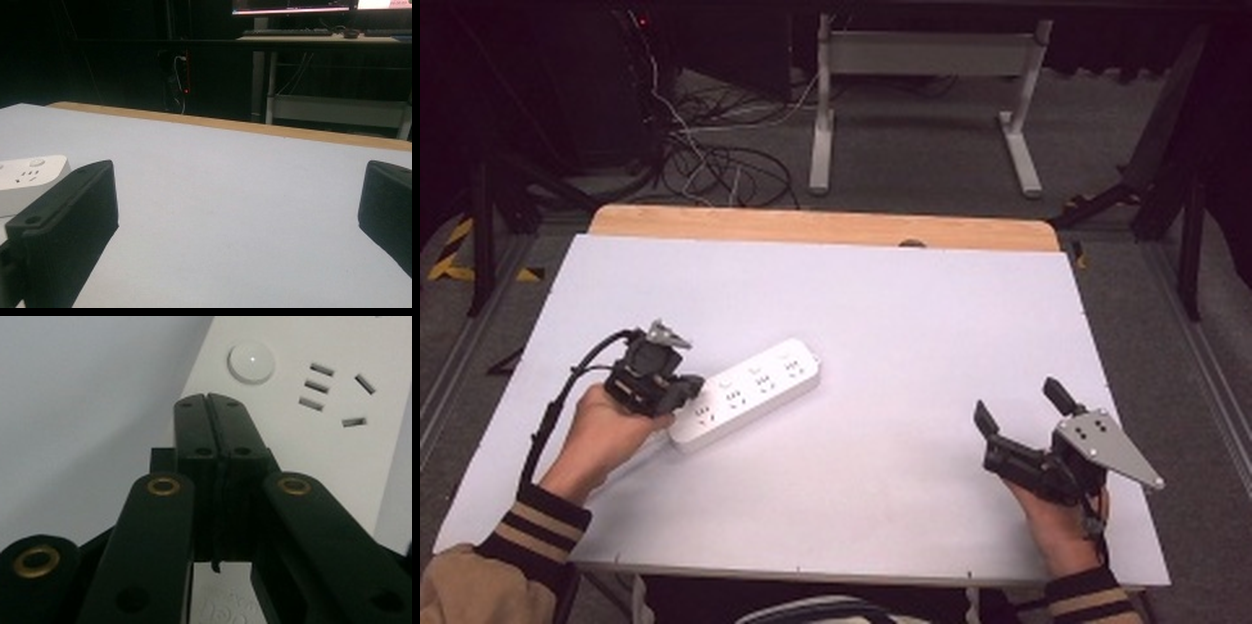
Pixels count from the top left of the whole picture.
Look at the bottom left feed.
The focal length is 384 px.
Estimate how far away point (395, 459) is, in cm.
14.9
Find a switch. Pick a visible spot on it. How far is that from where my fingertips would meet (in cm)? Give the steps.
Where the fingertips would meet: at (212, 451), depth: about 11.2 cm
Switch: at (250, 362), depth: about 12.6 cm
Forward = object depth - fingertip depth = 12.6 - 11.2 = 1.4 cm
Right of the fingertips: about 1.4 cm
Down from the fingertips: about -2.9 cm
Distance = sqrt(forward^2 + right^2 + down^2) = sqrt(1.4^2 + 1.4^2 + (-2.9)^2) = 3.5 cm
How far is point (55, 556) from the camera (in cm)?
6.2
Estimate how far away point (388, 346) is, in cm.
12.9
